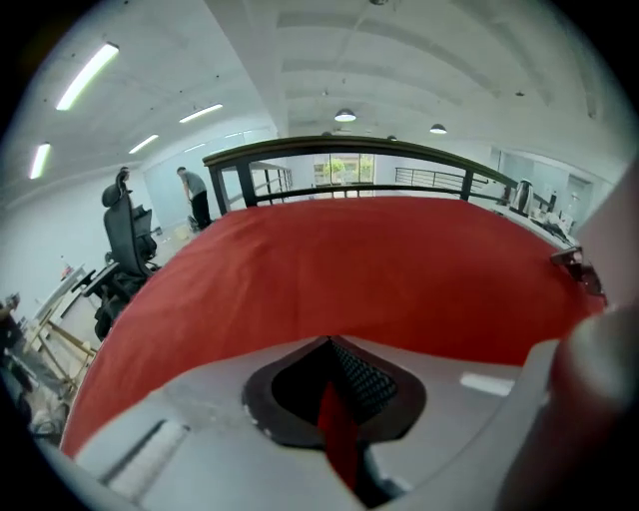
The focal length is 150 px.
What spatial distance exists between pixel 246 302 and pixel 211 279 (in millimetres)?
91

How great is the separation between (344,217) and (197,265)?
1.172 feet

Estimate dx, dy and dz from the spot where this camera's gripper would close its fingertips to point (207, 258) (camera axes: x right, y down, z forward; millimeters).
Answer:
(-237, -58, 141)

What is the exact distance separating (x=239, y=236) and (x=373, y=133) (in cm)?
763.7

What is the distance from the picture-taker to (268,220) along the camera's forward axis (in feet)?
1.339

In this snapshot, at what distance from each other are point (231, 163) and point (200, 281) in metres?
0.615

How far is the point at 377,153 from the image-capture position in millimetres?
609

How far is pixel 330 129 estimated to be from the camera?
16.392 ft

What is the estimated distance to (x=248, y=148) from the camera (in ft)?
1.675

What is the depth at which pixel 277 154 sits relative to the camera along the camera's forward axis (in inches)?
21.77

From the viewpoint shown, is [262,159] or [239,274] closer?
[239,274]

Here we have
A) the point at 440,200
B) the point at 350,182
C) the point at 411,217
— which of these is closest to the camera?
the point at 411,217

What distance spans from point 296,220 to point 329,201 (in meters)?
0.235

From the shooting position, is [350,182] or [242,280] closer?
[242,280]

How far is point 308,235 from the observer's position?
1.009ft

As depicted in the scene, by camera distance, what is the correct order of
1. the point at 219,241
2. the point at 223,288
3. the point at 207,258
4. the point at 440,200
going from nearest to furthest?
1. the point at 223,288
2. the point at 207,258
3. the point at 219,241
4. the point at 440,200

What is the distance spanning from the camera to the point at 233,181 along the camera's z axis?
13.362 feet

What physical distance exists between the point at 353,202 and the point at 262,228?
1.169ft

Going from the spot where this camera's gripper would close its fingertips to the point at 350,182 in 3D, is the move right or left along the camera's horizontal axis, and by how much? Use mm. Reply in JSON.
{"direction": "right", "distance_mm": 1292}

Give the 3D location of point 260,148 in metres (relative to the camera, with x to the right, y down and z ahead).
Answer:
(-0.273, -0.477, 0.520)

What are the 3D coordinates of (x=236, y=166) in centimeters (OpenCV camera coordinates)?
(-39.2, -42.1, 54.6)

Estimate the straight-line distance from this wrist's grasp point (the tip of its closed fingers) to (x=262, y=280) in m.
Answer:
0.127

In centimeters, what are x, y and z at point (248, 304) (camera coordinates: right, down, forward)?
(-8.9, 5.0, 16.0)

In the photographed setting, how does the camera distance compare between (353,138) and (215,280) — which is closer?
(215,280)

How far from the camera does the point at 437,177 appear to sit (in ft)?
15.633

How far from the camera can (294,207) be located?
20.49 inches
